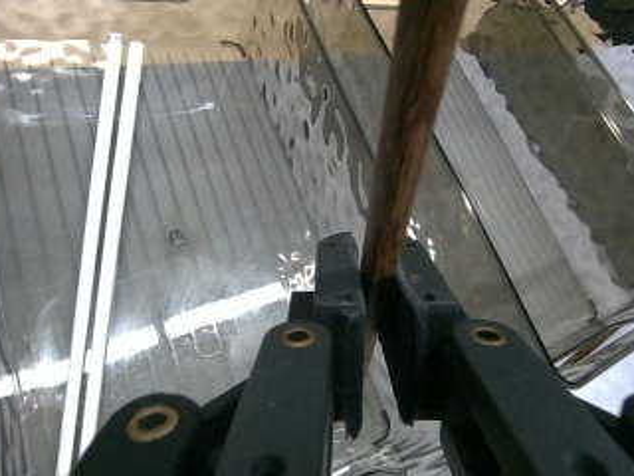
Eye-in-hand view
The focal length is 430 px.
What is the depth value of the spot at pixel (345, 377)? about 77 mm
How do the spot at pixel (220, 58) and the spot at pixel (74, 203) compare, which is closer to the camera? the spot at pixel (74, 203)
From this vantage point, how far off is the spot at pixel (627, 92)? about 412 mm
I'd like to know the distance between the spot at pixel (74, 203) and the spot at pixel (52, 147). about 32 mm
Distance of the spot at pixel (52, 147) from the lens? about 212 mm
So is the spot at pixel (254, 278) further from the camera than 300 mm, would you say? no
